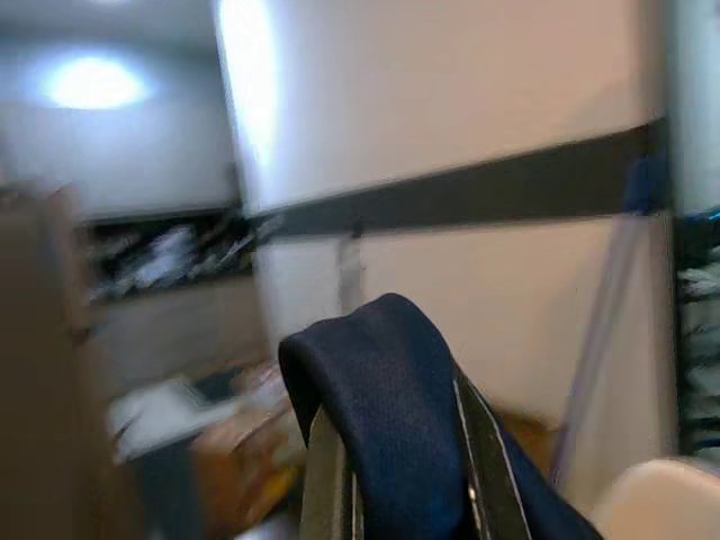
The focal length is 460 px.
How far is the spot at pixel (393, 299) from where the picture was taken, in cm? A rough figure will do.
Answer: 10 cm.
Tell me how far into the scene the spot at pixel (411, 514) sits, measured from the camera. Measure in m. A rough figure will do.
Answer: 0.07 m.
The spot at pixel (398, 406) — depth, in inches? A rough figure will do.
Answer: 3 in.
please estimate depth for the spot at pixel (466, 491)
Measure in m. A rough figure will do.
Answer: 0.07 m.
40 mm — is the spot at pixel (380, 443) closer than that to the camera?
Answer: Nope.
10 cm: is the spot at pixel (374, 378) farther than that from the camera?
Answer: Nope.
